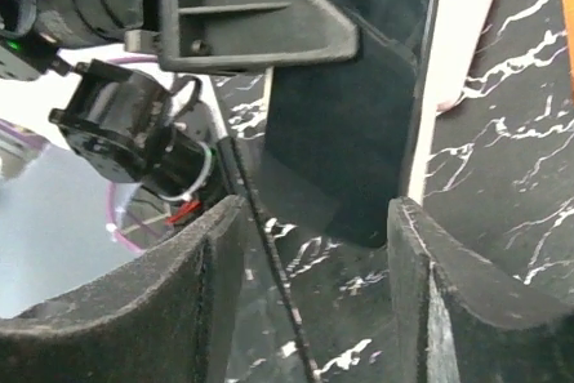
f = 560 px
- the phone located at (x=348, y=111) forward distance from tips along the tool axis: 3 inches
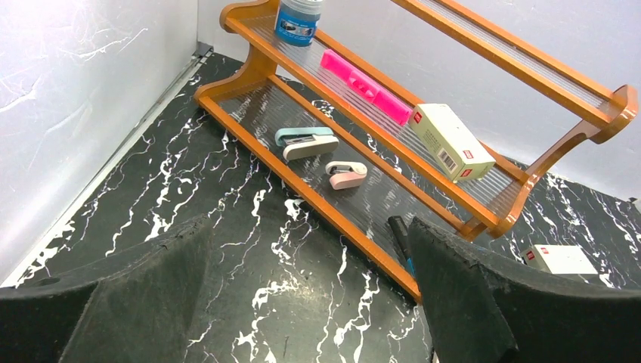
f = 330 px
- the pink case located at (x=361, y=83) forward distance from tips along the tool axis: 13 inches
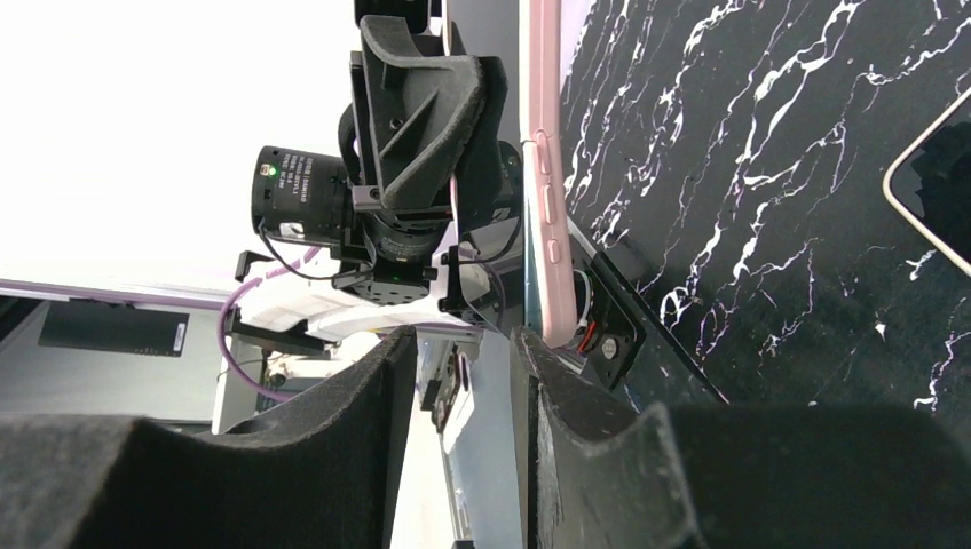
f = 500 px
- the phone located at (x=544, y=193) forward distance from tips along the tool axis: 1 inch
